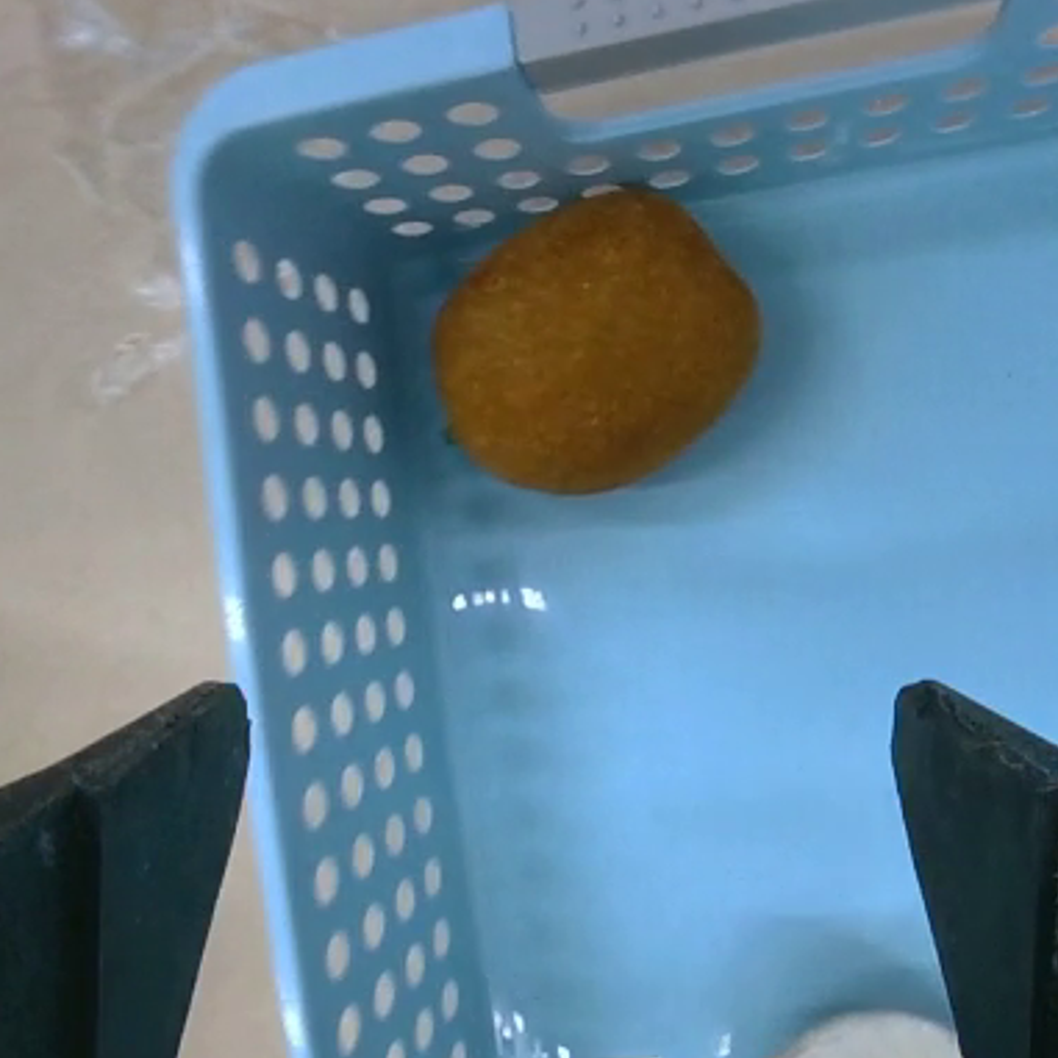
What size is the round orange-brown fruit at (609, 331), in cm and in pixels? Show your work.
Real span: about 6.4 cm
Opposite edges: (479, 462), (706, 234)
Span in the image = sqrt((706 - 479)^2 + (462 - 234)^2) = 322 px
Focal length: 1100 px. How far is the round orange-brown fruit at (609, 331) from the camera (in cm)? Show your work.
Depth = focal length * real span / span in the image = 1100 * 6.4 / 322 = 21.9 cm
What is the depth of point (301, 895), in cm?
20.0
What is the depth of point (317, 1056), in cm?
20.0
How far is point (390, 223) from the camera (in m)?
0.233
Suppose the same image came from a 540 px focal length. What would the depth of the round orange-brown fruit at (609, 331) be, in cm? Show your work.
Depth = focal length * real span / span in the image = 540 * 6.4 / 322 = 10.7 cm
